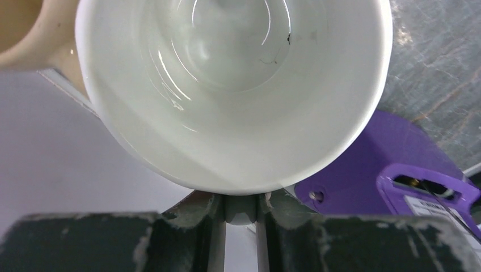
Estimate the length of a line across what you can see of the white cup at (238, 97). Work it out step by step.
True span ≈ 9.1 cm
Opposite edges: (90, 97), (380, 97)
Span in the image = 380 - 90 = 290 px
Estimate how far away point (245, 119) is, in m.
0.117
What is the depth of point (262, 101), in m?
0.124
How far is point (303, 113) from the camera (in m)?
0.102
